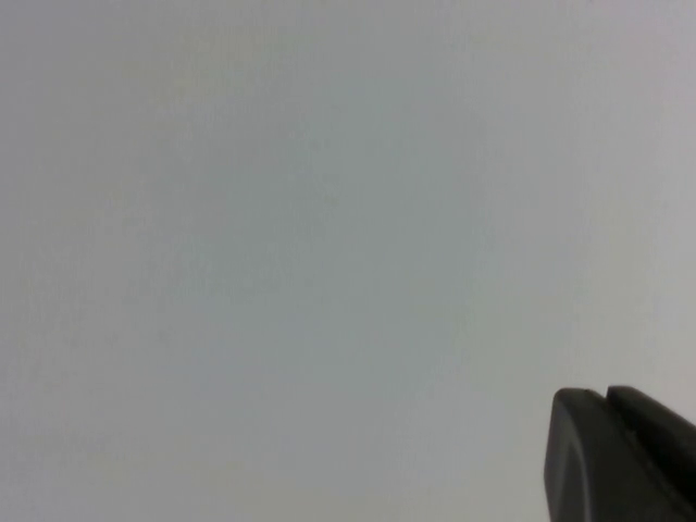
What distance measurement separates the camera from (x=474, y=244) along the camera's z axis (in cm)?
33.0

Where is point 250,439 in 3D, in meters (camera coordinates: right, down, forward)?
(-0.048, 0.088, 0.339)

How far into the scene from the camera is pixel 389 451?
343mm

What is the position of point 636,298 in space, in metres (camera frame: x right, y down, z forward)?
(0.149, 0.015, 0.338)

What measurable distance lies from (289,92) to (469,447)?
20.2cm

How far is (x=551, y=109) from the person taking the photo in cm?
32.2

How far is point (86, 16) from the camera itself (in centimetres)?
30.6

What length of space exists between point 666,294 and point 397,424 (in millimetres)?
153

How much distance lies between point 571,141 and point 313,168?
0.127 m

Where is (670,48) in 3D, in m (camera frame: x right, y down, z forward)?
(0.158, -0.107, 0.321)

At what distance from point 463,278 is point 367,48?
0.122 metres

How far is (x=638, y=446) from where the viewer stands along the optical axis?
8.9 centimetres

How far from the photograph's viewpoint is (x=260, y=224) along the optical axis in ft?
1.061

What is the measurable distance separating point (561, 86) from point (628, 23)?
0.140 feet

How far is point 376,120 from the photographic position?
0.319 metres

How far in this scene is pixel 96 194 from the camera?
0.318 metres

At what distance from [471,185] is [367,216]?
0.054 metres

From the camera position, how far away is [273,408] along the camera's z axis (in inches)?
13.30
